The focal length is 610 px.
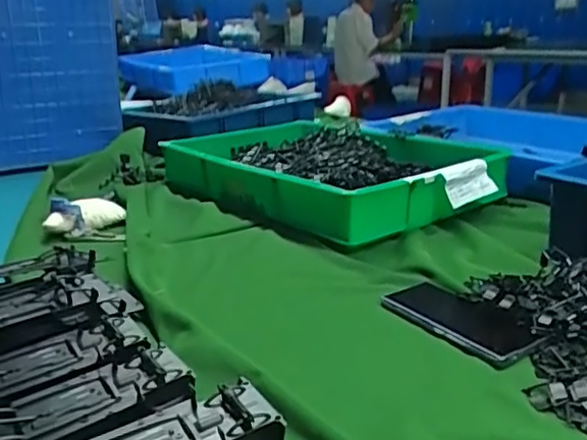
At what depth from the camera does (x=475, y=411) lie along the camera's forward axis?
18.72 inches

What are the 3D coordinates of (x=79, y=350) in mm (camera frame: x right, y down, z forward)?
(-191, 117, 545)

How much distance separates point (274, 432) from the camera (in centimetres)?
44.1

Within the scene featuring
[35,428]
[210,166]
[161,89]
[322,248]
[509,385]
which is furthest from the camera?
[161,89]

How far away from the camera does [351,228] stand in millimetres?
770

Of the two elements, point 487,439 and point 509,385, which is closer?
point 487,439

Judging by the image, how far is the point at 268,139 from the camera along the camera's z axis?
1109mm

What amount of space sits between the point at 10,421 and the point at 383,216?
0.495 metres

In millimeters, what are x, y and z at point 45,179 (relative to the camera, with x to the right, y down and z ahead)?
(-432, -70, 1061)

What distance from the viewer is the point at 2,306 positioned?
59.0cm

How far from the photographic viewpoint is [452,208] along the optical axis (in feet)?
2.752

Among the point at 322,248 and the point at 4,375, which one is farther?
the point at 322,248

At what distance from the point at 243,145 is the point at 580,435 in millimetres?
781

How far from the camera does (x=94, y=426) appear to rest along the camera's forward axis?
443 mm

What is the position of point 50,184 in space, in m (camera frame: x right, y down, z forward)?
(-0.421, -0.061, 1.057)

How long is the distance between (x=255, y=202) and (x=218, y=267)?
0.206m

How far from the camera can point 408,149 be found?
1.016 m

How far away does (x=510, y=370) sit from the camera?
52.1 centimetres

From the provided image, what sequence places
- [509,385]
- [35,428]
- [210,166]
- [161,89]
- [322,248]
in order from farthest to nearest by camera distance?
[161,89] > [210,166] > [322,248] > [509,385] > [35,428]

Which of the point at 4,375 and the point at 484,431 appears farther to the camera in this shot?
the point at 4,375

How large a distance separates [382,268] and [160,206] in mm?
385

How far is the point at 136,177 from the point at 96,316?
1.807ft

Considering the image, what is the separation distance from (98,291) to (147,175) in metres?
0.537
